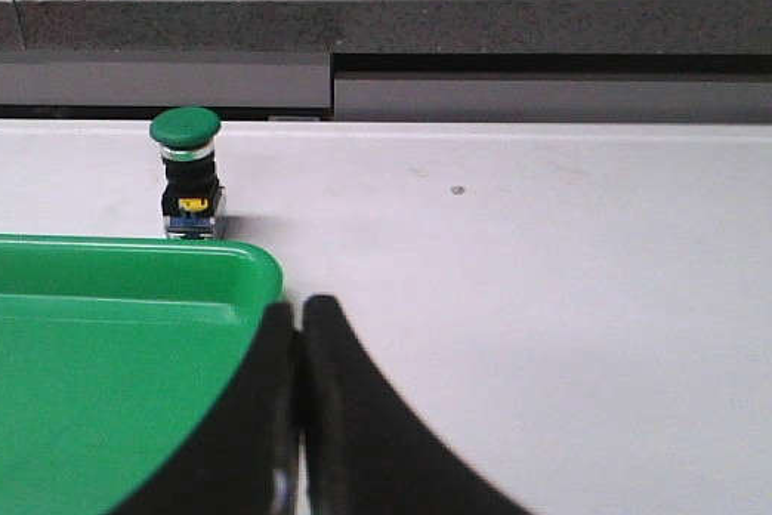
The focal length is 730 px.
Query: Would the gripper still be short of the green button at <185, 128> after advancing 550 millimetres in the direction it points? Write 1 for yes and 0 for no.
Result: 0
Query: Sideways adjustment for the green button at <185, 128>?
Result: 6.3 centimetres to the left.
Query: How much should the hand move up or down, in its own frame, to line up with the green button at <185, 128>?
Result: 5.1 centimetres down.
